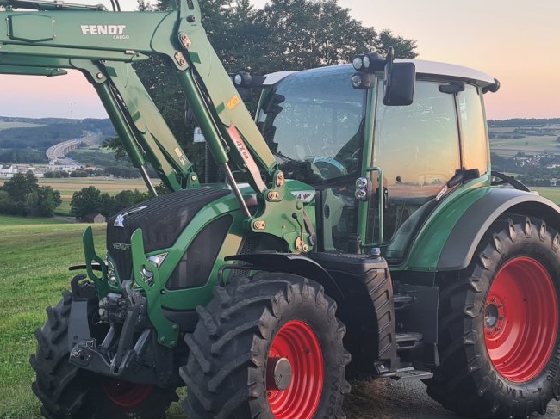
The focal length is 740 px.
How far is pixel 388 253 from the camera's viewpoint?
6040 millimetres

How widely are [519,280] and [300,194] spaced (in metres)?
2.28

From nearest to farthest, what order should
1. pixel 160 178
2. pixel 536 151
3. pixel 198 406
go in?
pixel 198 406
pixel 160 178
pixel 536 151

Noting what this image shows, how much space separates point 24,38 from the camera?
14.2 ft

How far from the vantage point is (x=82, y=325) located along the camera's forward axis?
5115 mm

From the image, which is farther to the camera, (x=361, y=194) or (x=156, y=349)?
(x=361, y=194)

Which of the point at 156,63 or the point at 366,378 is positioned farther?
the point at 156,63

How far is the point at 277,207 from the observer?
5.33 metres

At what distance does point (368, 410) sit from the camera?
6.00 m

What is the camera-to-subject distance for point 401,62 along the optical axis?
5562mm

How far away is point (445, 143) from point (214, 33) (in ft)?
77.3

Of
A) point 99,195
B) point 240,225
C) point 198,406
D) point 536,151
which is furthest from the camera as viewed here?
point 99,195

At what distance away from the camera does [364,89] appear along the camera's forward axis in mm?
5811

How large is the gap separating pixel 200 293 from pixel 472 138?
3.00 metres

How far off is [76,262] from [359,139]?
14.9 m

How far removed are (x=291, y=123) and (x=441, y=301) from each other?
1.92 metres

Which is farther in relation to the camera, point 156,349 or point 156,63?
point 156,63

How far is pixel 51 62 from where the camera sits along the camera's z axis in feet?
16.4

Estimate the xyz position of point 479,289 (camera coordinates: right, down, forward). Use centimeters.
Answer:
(153, 61, 574)

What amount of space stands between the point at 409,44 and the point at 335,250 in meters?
27.6

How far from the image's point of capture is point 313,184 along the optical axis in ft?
19.4

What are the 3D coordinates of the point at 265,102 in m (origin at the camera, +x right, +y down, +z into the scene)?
(-0.13, -0.96, 6.65)

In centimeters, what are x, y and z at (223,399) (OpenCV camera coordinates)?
(-32, 108, 422)
